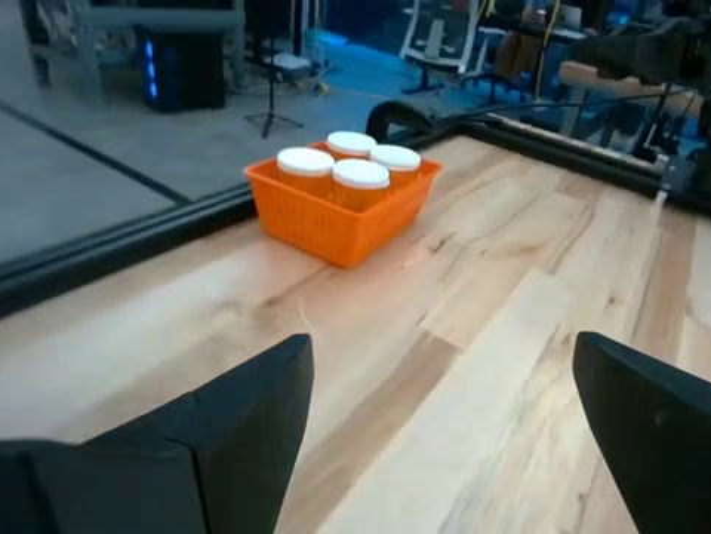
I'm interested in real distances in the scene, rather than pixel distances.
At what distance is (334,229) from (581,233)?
290 millimetres

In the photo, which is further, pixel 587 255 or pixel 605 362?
pixel 587 255

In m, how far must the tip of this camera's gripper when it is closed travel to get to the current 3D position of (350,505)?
0.14

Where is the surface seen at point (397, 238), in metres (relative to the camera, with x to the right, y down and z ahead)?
(0.040, -0.026, 0.441)

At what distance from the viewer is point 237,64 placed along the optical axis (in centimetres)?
347.4

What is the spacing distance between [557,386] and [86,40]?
131.22 inches

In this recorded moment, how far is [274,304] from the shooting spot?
13.33 inches

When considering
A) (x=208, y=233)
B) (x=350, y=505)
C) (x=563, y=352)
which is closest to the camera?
(x=350, y=505)

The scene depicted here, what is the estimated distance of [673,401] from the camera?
0.07m

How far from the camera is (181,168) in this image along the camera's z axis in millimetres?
2471

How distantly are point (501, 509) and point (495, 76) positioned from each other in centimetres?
404.4

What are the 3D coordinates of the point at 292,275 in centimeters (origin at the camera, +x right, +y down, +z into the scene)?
(-4.7, 0.6, 37.1)

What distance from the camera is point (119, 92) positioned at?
3.29 metres

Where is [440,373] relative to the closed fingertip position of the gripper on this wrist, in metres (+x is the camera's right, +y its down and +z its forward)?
(0.032, 0.046, 0.190)

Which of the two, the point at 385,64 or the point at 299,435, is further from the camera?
the point at 385,64

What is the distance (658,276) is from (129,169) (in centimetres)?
239.8

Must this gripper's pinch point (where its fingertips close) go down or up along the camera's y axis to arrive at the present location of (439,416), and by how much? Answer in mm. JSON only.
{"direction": "down", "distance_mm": 64}

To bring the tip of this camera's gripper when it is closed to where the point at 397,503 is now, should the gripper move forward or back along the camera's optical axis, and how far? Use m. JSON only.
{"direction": "forward", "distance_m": 0.114}

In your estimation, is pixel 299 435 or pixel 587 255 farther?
pixel 587 255

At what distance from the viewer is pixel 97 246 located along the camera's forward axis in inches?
13.63

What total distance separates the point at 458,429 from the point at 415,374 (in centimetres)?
4.6

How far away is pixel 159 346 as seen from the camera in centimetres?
29.4

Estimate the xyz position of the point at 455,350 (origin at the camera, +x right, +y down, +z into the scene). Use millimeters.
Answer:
(68, 56, 318)

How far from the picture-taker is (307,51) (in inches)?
171.19

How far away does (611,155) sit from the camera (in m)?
0.74

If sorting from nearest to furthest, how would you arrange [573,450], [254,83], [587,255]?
[573,450]
[587,255]
[254,83]

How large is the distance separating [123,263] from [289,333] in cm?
13.3
